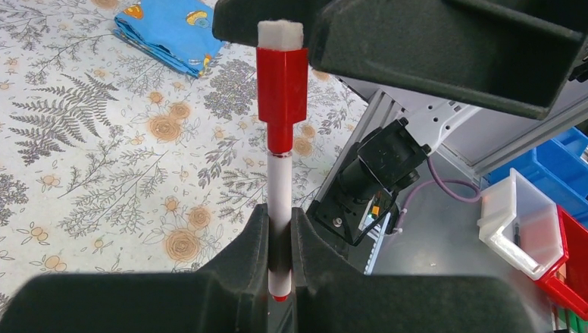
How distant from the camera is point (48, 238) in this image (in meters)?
0.326

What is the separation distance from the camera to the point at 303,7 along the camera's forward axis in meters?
0.128

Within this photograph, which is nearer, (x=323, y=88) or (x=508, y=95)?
(x=508, y=95)

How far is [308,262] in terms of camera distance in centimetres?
8.4

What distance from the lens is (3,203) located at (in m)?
0.324

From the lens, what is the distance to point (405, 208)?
0.573 meters

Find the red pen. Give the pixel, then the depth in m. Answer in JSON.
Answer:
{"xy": [279, 177], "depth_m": 0.114}

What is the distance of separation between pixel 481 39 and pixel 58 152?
0.434 meters

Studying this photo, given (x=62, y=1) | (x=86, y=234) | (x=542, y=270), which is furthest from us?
(x=542, y=270)

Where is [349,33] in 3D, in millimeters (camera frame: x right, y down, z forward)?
(12, -29, 71)

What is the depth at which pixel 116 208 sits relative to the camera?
37.1cm

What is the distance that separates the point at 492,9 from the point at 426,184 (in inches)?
23.91

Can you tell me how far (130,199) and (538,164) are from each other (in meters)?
0.745

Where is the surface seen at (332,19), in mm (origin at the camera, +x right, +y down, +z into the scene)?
(8, -31, 69)

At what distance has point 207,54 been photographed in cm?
54.9

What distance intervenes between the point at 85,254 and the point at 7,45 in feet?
1.000

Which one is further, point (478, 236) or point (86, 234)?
point (478, 236)

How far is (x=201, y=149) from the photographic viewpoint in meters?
0.465

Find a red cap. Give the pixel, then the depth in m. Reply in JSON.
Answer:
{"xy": [282, 89], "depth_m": 0.099}
